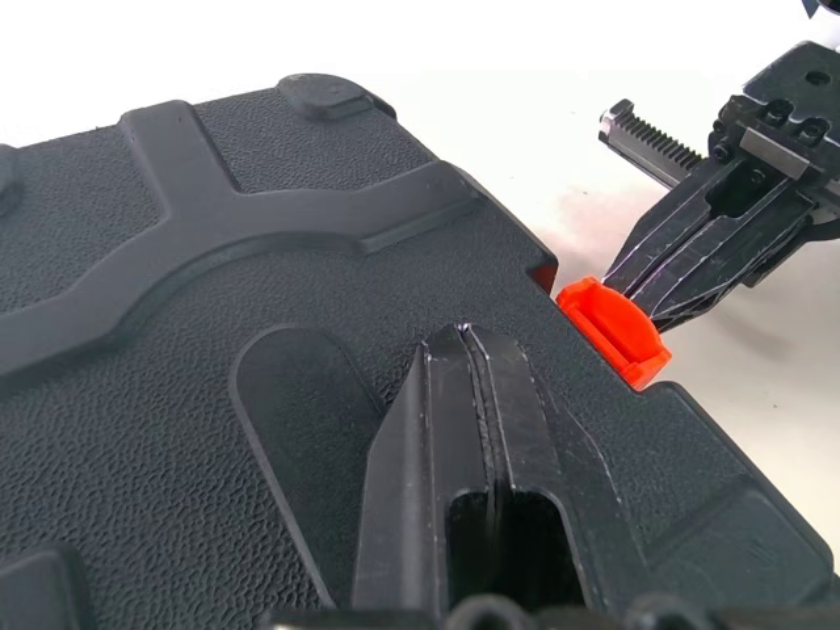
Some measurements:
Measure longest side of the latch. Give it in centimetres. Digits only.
2.8

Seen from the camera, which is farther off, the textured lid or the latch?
latch

